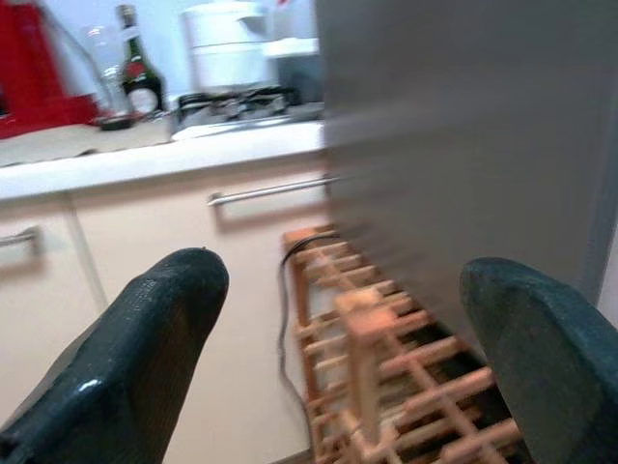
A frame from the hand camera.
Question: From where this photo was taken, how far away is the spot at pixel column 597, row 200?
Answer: The spot at pixel column 597, row 200 is at a depth of 21.6 cm.

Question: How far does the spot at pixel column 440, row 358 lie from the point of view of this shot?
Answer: Measured from the camera, the spot at pixel column 440, row 358 is 37.3 cm away.

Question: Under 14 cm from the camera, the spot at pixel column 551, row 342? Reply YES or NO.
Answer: YES

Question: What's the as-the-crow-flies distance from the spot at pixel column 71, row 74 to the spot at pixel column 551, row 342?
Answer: A string stretched from the spot at pixel column 71, row 74 to the spot at pixel column 551, row 342 would measure 106.8 cm.

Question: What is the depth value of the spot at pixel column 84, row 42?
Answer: From the viewpoint of this photo, the spot at pixel column 84, row 42 is 83.9 cm away.

